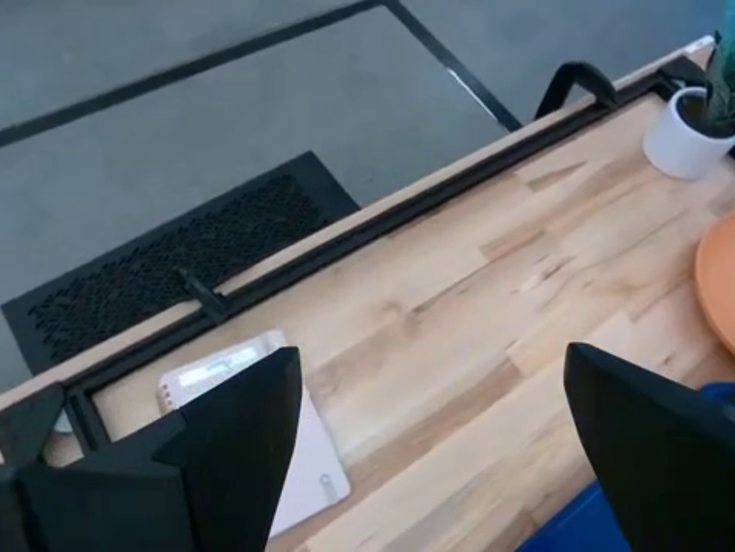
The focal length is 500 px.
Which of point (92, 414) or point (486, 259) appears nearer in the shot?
point (92, 414)

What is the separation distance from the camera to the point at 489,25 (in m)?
2.183

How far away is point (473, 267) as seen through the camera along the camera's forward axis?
581 millimetres

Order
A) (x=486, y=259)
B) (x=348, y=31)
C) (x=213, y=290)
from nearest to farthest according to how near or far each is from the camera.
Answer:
(x=213, y=290)
(x=486, y=259)
(x=348, y=31)

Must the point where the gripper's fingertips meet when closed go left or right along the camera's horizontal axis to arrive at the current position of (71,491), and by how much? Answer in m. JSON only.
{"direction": "left", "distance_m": 0.039}

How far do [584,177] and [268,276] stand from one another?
436 millimetres

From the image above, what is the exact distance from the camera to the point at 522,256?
59.2 cm

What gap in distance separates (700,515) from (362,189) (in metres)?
1.682

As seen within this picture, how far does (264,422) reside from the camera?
8.2cm

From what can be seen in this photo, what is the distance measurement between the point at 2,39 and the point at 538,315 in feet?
7.687

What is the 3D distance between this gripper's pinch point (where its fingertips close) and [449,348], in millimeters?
434

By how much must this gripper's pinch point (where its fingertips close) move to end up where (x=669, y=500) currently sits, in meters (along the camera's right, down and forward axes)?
(0.030, 0.013, -0.038)

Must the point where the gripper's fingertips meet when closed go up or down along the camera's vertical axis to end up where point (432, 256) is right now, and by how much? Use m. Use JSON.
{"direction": "up", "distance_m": 0.043}

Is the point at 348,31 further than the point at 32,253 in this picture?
Yes

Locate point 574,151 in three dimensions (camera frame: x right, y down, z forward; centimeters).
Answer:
(28.9, -17.4, 67.7)

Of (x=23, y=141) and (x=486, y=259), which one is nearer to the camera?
(x=486, y=259)

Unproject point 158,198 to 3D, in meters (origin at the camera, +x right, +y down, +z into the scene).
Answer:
(-0.685, -0.255, 1.659)

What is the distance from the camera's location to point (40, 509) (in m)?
0.038

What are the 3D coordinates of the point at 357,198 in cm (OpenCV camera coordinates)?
(-3.1, -26.2, 169.1)

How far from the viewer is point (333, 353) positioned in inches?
20.64

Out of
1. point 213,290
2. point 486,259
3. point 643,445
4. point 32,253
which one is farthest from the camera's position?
point 32,253

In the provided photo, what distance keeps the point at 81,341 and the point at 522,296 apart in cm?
68.0

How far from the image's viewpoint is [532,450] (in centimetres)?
48.7

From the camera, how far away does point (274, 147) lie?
178.1 centimetres

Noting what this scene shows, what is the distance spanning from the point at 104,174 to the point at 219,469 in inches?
73.98

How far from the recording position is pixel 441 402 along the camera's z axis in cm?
50.5

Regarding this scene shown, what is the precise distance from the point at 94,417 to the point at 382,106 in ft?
5.456
